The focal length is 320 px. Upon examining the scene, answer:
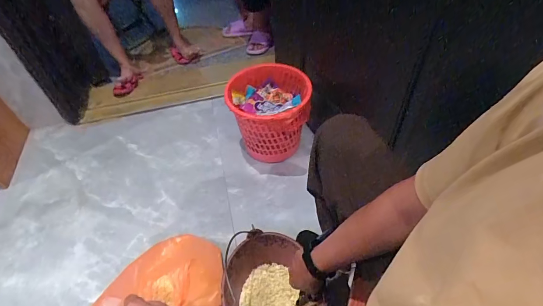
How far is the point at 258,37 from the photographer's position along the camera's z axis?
1.91 metres

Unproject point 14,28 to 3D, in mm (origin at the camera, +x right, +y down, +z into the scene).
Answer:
(-935, -453, 1156)

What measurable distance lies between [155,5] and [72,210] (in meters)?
1.04

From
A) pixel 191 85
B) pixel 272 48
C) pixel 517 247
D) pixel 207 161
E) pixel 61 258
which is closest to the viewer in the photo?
pixel 517 247

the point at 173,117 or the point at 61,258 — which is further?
the point at 173,117

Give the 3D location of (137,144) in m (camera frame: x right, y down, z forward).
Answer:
(-0.537, -0.034, 1.270)

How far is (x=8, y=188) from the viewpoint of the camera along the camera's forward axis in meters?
1.20

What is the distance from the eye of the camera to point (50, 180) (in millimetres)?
1214

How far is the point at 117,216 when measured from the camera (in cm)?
105.1

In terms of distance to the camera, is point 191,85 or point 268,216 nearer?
point 268,216

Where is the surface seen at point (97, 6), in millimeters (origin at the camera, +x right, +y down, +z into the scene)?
(-777, -654, 1421)

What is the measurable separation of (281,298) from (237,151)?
1.877ft

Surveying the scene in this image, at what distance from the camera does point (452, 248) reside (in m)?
0.27

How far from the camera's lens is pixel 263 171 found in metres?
1.13

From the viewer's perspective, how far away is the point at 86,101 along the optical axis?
1.42 m

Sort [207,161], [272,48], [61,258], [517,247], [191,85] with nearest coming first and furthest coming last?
[517,247] → [61,258] → [207,161] → [191,85] → [272,48]

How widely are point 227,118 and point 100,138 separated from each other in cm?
55.6

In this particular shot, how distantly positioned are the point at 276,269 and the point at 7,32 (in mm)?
1264

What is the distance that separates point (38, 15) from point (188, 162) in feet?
2.62

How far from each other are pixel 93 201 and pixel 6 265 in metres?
0.29

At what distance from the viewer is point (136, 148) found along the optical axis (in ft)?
4.12

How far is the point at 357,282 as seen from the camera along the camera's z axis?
608 mm
